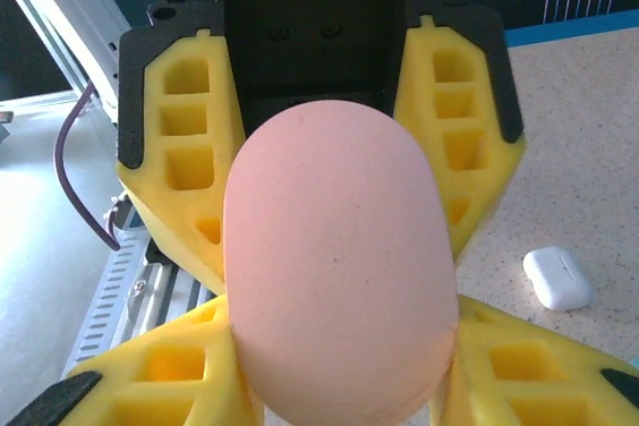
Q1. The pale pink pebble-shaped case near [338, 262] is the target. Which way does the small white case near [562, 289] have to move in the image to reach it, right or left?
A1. left

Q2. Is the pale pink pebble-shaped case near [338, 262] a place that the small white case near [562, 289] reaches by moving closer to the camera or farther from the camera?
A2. closer

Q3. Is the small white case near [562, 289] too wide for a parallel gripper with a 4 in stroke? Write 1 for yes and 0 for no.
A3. 0

